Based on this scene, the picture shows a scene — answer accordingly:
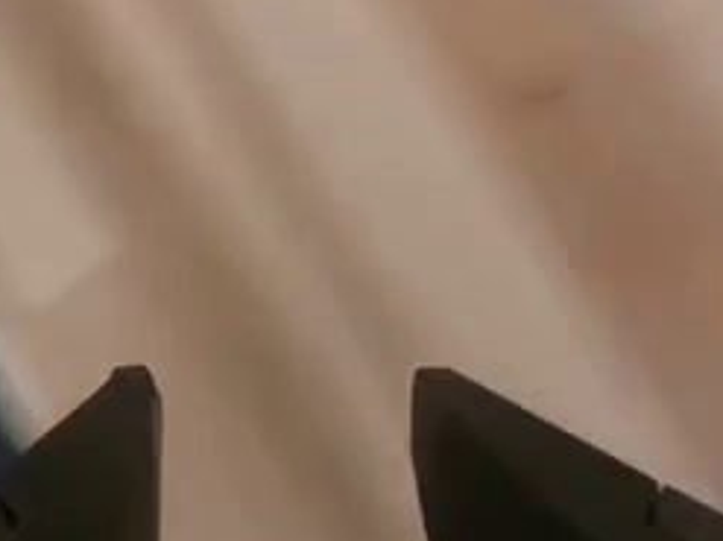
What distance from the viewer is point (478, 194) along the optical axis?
20.9 centimetres

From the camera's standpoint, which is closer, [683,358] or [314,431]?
[683,358]

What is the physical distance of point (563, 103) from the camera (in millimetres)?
202

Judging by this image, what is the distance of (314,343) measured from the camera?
8.81 inches

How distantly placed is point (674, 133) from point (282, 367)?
0.322 feet

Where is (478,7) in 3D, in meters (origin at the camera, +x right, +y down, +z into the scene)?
(0.023, -0.055, 0.201)

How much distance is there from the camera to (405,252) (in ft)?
0.705

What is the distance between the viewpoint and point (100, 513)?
0.070m

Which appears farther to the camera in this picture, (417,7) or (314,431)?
(314,431)

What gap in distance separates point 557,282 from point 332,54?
0.068 metres

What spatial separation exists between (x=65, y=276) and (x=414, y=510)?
102 millimetres

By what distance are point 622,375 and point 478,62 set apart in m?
0.072

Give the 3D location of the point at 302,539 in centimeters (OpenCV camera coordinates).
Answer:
(-1.5, 6.6, 23.5)

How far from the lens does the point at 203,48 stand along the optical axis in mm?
215

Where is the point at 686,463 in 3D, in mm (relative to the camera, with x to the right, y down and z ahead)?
(65, 40, 212)

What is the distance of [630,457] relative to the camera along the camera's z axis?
0.701ft

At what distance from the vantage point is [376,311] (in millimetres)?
219

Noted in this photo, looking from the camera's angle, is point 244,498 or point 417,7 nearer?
point 417,7

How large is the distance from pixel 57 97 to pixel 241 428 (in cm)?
9.4

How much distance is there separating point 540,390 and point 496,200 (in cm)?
4.2

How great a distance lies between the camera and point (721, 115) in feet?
0.644
